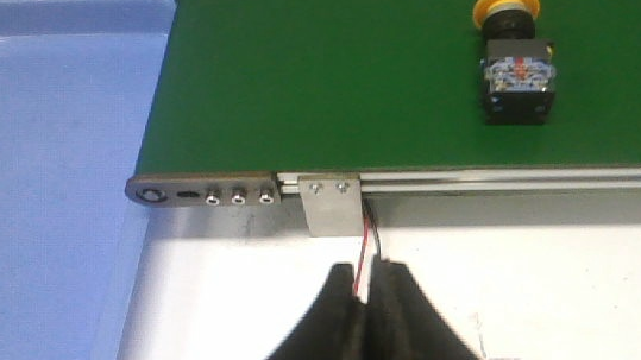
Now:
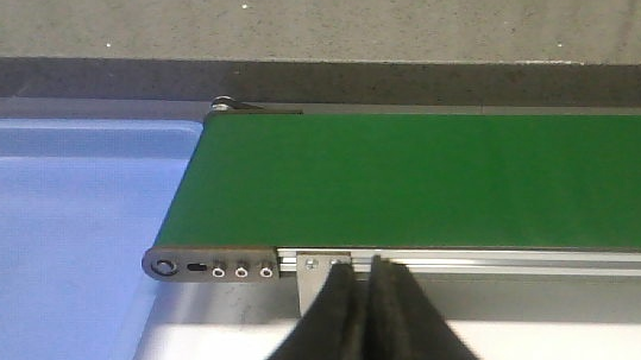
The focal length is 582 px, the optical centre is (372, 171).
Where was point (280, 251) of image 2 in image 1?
[279, 175]
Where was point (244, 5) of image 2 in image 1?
out of view
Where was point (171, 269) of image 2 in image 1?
[160, 196]
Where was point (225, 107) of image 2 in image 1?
out of view
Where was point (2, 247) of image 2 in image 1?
out of view
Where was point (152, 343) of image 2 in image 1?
[155, 258]
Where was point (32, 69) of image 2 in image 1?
out of view
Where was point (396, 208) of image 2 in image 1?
[411, 115]
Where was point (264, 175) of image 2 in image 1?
[254, 73]
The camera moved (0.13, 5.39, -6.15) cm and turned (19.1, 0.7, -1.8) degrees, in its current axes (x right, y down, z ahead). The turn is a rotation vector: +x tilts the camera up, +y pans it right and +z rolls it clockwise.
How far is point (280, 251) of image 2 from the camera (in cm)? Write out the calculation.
Same point in image 1: (279, 175)
Lens distortion: small
Corrected for the turn = (279, 175) rotated by (-19.1, -0.7, 1.8) degrees = (263, 374)
Disparity in y = 374 - 251 = 123 px
Pixels from centre = 374 - 171 = 203 px
Depth = (focal length · move down - pixels from centre · move ahead) / disparity = (582 · 5.39 - 203 · (-6.15)) / 123 = (3136.98 - (-1248.45)) / 123 = 4385.43 / 123 = 35.7 cm
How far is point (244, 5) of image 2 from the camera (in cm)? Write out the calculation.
Same point in image 1: out of view, so can't triangulate
Depth ≈ 58.5 cm
